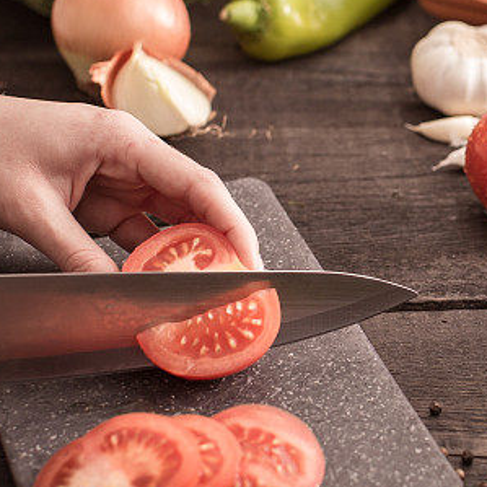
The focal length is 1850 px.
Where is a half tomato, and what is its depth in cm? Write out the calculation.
Pixel: (212, 326)
Edge pixels: (166, 228), (235, 372)
Size in pixels = sqrt((235 - 166)**2 + (372 - 228)**2) = 160 px
Real size ~ 6.9 cm
Depth = focal length * real size / size in pixels = 1850 * 6.9 / 160 = 79.8 cm
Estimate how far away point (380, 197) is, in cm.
98.6
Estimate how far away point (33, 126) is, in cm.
84.1
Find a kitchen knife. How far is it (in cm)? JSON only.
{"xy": [85, 315], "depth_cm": 78.2}
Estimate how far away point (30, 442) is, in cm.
77.0
